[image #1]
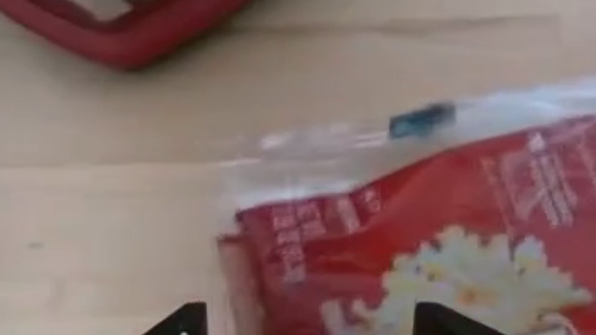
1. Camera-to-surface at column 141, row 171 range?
The camera is 16.8 cm from the surface at column 141, row 171.
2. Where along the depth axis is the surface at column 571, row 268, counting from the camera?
The camera is 13.2 cm from the surface at column 571, row 268.
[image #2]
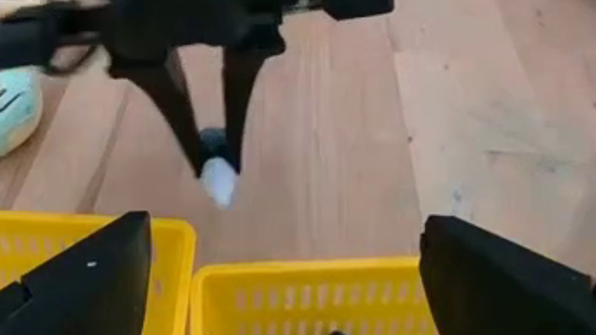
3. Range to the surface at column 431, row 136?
Somewhere near 37.2 cm.
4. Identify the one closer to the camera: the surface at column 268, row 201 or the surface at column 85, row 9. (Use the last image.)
the surface at column 85, row 9
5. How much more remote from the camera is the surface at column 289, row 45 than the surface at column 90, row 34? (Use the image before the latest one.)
Roughly 2.8 cm.
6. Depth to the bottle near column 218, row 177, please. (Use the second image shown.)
It's 28.5 cm away.
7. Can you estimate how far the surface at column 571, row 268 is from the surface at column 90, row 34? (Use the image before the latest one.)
Around 14.1 cm.
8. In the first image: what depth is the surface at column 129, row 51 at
It's roughly 16.3 cm from the lens.
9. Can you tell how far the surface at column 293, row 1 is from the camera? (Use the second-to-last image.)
Roughly 19.1 cm.
